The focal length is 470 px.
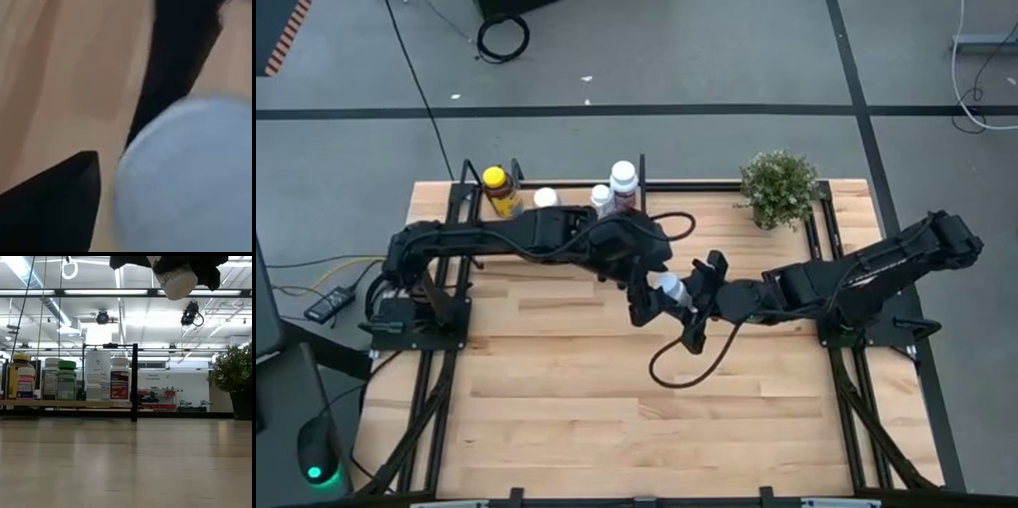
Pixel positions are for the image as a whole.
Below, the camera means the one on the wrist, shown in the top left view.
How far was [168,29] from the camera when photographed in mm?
133

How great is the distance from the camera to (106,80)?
1.413ft

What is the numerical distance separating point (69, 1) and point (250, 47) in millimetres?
184

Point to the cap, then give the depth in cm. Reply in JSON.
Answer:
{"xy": [212, 199], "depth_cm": 9.7}

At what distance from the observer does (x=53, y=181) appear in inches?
3.57

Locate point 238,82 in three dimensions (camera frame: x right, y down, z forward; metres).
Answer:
(0.110, -0.043, 0.443)

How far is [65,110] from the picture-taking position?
0.418 m

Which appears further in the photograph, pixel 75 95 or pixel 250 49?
pixel 250 49

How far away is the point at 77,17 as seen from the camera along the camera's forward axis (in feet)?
1.478

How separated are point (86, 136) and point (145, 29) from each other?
0.123m

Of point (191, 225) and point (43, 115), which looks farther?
point (43, 115)

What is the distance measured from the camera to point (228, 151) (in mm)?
96

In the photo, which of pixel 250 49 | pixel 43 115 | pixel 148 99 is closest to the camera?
pixel 148 99

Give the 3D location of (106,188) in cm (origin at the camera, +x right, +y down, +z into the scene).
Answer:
(-1.4, 5.1, 39.8)

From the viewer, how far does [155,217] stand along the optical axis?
100mm

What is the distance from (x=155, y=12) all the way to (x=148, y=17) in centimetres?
33.4

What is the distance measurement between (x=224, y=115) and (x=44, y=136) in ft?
1.062

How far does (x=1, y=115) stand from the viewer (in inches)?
16.23
